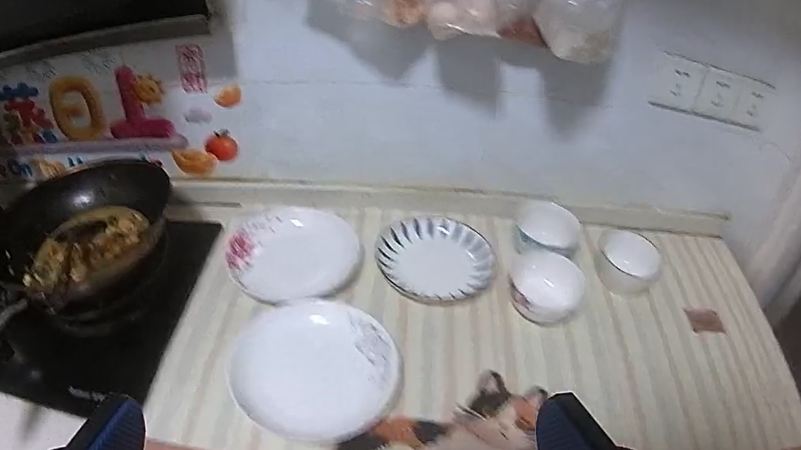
Locate a blue-striped plate and estimate the distance from the camera (meters).
(435, 259), 0.77 metres

Tell me the distance between the camera and the black stove. No need to be exact.
Around 0.64 metres

Is there a striped cloth in view?
Yes

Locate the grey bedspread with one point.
I can't spot any grey bedspread.

